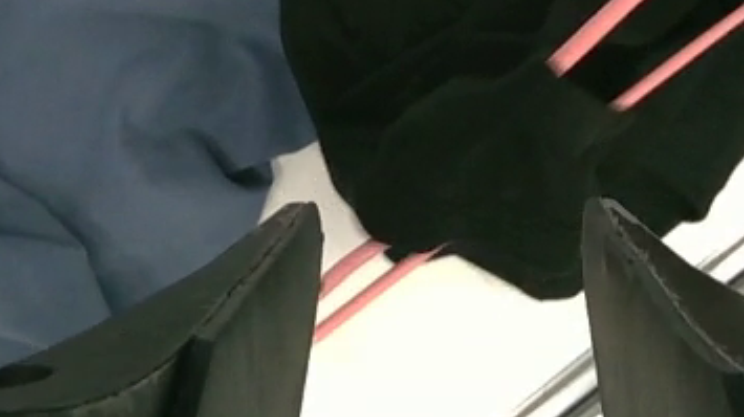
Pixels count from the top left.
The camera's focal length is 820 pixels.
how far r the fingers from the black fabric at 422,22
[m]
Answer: 0.223
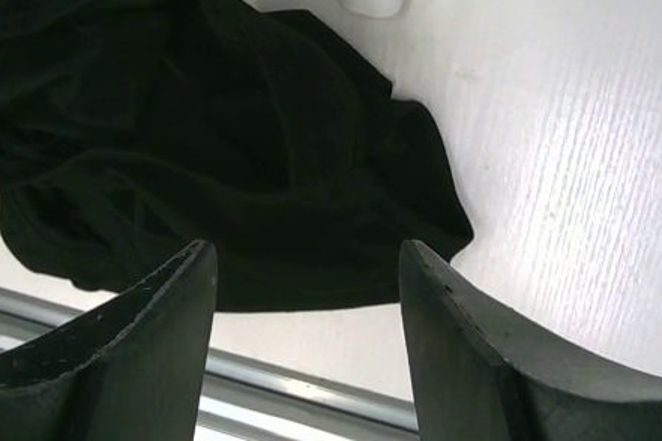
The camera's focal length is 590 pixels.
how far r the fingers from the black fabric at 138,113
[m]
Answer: 0.137
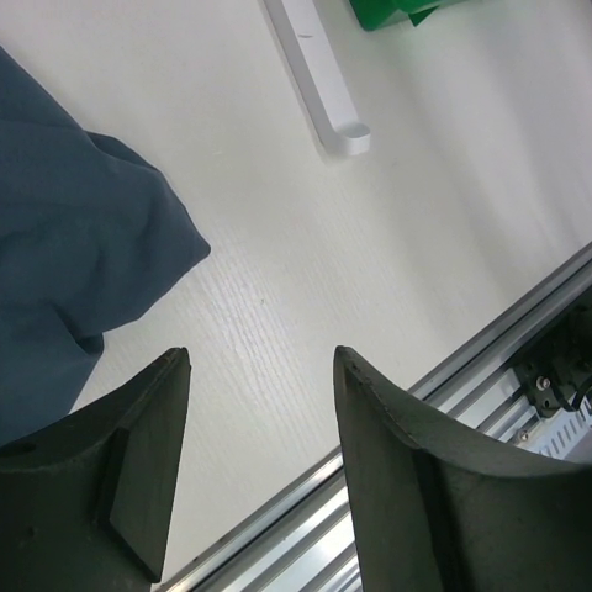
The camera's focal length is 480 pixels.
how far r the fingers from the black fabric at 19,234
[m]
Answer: 0.178
